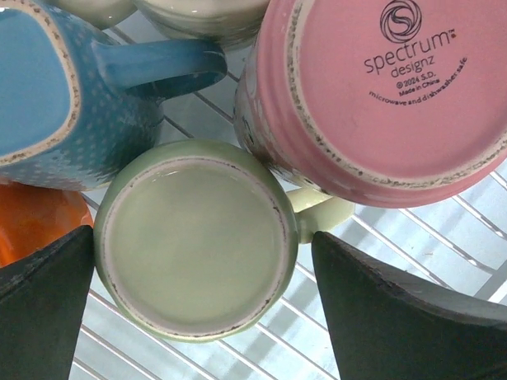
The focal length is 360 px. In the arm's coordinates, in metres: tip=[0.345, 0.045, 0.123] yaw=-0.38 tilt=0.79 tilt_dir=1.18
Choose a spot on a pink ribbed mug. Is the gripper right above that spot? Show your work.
Pink ribbed mug: at (396, 91)
Going straight down, the gripper lands at: (207, 241)
Gap right in the image: about 0.054 m
Gap up in the image: about 0.053 m
Image right, in the arm's axes = (cos(yaw), sin(yaw)) = (cos(-0.38), sin(-0.38)) = (0.929, -0.371)
Image up, in the arm's axes = (-sin(yaw), cos(yaw)) = (0.371, 0.929)
Move = gap right * image right + gap up * image up = 0.054 * (0.929, -0.371) + 0.053 * (0.371, 0.929) = (0.070, 0.029) m
New position = tip + move = (0.345, 0.045) + (0.070, 0.029) = (0.415, 0.074) m
Distance to move = sqrt(0.070^2 + 0.029^2) = 0.076 m
Lined up (within 0.02 m)? 0.076 >= 0.02, so no
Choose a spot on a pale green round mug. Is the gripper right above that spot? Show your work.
Pale green round mug: at (190, 279)
Going straight down, the gripper lands at: (207, 241)
Gap right in the image: about -0.007 m
Gap up in the image: about -0.010 m
Image right, in the arm's axes = (cos(yaw), sin(yaw)) = (cos(-0.38), sin(-0.38)) = (0.929, -0.371)
Image up, in the arm's axes = (-sin(yaw), cos(yaw)) = (0.371, 0.929)
Move = gap right * image right + gap up * image up = -0.007 * (0.929, -0.371) + (-0.010) * (0.371, 0.929) = (-0.010, -0.007) m
New position = tip + move = (0.345, 0.045) + (-0.010, -0.007) = (0.335, 0.038) m
Distance to move = sqrt((-0.010)^2 + (-0.007)^2) = 0.012 m
Lined up (within 0.02 m)? 0.012 < 0.02, so yes
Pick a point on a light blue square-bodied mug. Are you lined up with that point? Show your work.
Light blue square-bodied mug: at (16, 91)
Going straight down, the gripper lands at: (207, 241)
Gap right in the image: about -0.060 m
Gap up in the image: about 0.055 m
Image right, in the arm's axes = (cos(yaw), sin(yaw)) = (cos(-0.38), sin(-0.38)) = (0.929, -0.371)
Image up, in the arm's axes = (-sin(yaw), cos(yaw)) = (0.371, 0.929)
Move = gap right * image right + gap up * image up = -0.060 * (0.929, -0.371) + 0.055 * (0.371, 0.929) = (-0.035, 0.073) m
New position = tip + move = (0.345, 0.045) + (-0.035, 0.073) = (0.310, 0.118) m
Distance to move = sqrt((-0.035)^2 + 0.073^2) = 0.081 m
Lined up (within 0.02 m)? 0.081 >= 0.02, so no
